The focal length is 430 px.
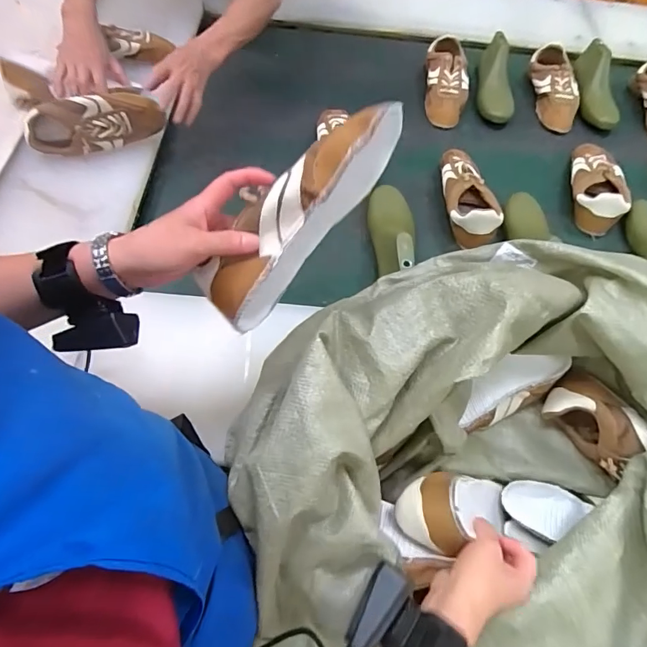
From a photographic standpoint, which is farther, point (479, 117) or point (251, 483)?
point (479, 117)

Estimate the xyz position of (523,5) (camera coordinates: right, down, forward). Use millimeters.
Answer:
(536, -850, 1164)

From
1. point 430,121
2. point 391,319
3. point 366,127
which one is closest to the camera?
point 366,127

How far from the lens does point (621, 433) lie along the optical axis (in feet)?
1.741

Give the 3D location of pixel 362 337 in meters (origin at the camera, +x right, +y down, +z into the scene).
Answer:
(0.040, 0.014, 0.440)

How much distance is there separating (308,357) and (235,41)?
0.739 metres

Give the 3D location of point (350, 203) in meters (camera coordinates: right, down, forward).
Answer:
(0.026, -0.112, 0.407)

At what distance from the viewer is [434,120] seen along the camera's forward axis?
98.4 centimetres

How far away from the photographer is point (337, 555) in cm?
40.2

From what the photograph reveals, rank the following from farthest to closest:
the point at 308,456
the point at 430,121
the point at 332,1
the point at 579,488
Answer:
the point at 332,1 → the point at 430,121 → the point at 579,488 → the point at 308,456

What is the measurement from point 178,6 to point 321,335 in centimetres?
111.3

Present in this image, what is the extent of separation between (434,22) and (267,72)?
1.523ft

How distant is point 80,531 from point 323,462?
0.725ft

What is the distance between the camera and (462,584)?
36.7 cm

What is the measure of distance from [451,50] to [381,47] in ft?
0.627

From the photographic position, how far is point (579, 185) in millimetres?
869

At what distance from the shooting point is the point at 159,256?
347 mm

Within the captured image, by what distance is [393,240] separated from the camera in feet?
2.319

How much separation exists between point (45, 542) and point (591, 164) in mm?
1063

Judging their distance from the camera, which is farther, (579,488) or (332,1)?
(332,1)

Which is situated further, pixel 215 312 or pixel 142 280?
pixel 215 312

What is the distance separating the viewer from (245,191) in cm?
41.5

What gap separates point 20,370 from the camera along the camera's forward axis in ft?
0.833
